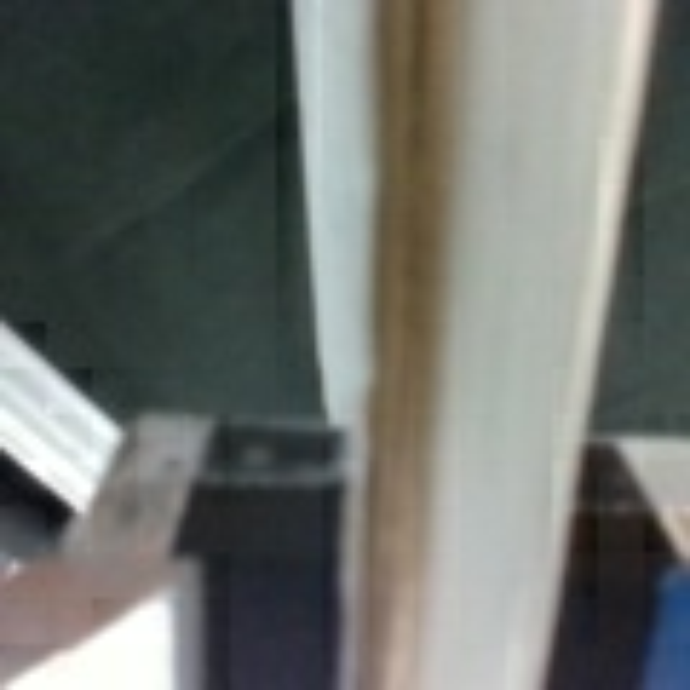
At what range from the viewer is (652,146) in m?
0.579

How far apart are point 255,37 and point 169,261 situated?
0.647ft

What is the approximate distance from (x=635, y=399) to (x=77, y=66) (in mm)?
493

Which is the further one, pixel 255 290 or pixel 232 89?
pixel 255 290

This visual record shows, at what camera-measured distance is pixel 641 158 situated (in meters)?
0.585

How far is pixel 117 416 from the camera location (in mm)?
808

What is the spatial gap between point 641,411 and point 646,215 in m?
0.189

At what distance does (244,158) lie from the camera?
62.1cm

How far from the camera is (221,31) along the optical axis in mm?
567

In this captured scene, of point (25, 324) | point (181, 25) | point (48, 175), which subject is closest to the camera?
point (181, 25)

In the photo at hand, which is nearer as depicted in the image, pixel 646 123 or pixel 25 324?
pixel 646 123

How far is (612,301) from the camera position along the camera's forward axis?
0.664 m

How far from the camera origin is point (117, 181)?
0.649m

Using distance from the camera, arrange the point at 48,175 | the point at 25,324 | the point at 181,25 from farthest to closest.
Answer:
the point at 25,324 → the point at 48,175 → the point at 181,25

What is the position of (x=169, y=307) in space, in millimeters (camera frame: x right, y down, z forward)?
(-168, -53, 718)

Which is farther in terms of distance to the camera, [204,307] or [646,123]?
[204,307]

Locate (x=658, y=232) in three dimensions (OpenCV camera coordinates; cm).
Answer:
(20.1, -9.8, 62.0)

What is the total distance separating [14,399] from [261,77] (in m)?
0.260

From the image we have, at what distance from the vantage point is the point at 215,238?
668 millimetres

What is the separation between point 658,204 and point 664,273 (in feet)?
0.193

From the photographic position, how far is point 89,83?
23.76 inches

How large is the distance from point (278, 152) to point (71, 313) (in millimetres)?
247

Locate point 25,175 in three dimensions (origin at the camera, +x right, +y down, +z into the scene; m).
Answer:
(-0.259, -0.147, 0.658)
